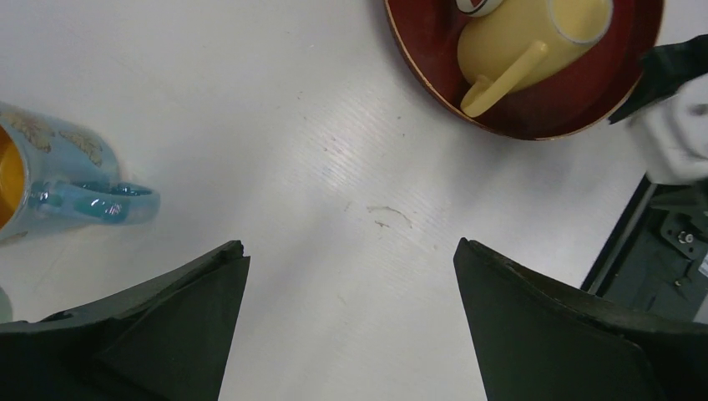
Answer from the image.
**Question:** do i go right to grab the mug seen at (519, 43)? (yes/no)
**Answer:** Yes

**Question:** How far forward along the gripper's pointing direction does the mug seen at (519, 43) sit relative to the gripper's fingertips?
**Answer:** 186 mm

